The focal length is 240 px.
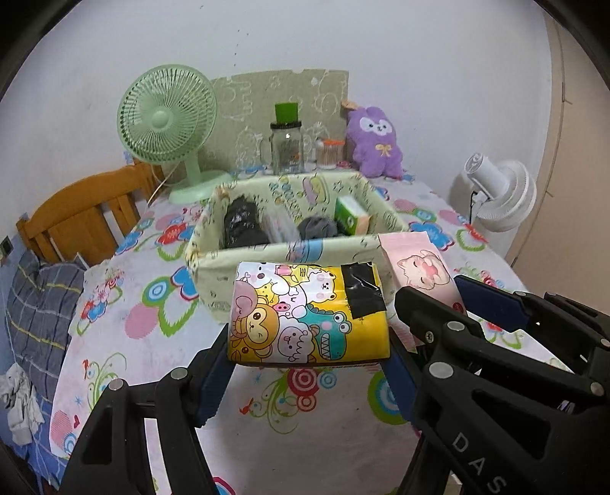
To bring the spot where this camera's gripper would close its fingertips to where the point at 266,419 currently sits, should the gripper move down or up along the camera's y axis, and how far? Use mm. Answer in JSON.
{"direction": "down", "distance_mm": 94}

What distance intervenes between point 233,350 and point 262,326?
0.017 metres

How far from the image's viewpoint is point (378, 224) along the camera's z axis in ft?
0.785

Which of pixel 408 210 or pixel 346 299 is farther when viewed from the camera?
pixel 408 210

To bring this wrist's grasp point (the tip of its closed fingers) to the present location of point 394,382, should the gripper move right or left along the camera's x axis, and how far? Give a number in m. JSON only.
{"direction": "right", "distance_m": 0.036}

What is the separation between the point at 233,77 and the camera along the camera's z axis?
17.21 inches

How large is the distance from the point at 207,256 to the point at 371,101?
639mm

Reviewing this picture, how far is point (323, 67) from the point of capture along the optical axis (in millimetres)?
452

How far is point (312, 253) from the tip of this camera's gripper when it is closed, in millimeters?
67

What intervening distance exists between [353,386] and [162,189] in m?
0.691

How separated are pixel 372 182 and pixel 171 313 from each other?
1.579 ft

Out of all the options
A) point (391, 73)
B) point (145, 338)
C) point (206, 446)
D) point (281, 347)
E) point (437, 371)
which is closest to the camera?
point (437, 371)

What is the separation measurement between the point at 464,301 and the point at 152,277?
0.371 m

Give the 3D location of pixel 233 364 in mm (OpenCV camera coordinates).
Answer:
(-34, 45, 97)

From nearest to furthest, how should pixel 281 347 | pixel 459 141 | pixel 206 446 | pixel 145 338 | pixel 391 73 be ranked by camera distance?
pixel 281 347 → pixel 206 446 → pixel 145 338 → pixel 391 73 → pixel 459 141

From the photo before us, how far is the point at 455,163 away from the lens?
0.680 m

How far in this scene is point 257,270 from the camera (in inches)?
4.52

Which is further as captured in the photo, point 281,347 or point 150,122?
point 150,122

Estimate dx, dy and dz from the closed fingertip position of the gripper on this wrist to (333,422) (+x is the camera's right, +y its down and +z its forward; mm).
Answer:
(22, 94, 31)

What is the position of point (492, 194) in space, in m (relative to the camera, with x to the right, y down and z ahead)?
(0.611, -0.240, 0.572)

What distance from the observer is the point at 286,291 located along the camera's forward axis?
11.0 cm

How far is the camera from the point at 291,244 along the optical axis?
0.574ft

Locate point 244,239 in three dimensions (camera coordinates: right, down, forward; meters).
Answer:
(-0.065, -0.028, 0.237)

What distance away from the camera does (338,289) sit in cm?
11.1

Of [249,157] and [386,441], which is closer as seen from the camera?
[386,441]

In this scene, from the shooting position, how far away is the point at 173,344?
217 millimetres

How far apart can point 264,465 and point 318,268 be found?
0.162 metres
